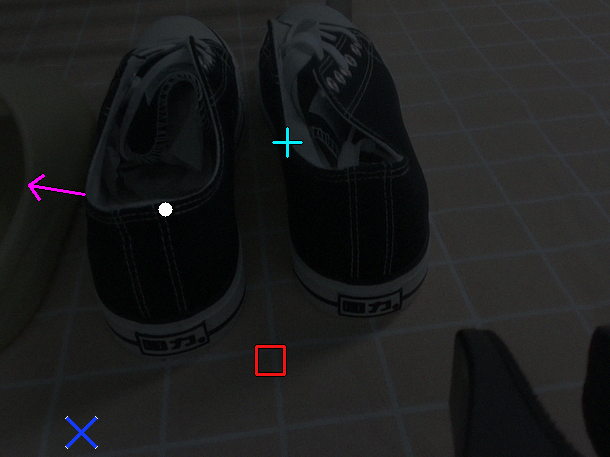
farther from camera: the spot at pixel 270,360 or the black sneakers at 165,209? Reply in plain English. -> Of the spot at pixel 270,360 and the black sneakers at 165,209, the one farther from the camera is the spot at pixel 270,360.
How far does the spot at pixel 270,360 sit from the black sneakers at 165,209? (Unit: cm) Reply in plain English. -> The actual distance between the black sneakers at 165,209 and the spot at pixel 270,360 is close to 8.5 cm.
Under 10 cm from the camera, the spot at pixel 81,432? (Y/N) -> N
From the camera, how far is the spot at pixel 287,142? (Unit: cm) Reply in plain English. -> From the lens, the spot at pixel 287,142 is about 25.0 cm away.
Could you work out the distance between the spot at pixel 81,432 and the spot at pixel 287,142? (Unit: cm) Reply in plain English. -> The estimated distance from the spot at pixel 287,142 to the spot at pixel 81,432 is 15.0 cm.
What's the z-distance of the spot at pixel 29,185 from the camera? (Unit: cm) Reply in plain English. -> The distance from the camera to the spot at pixel 29,185 is 25.9 cm.
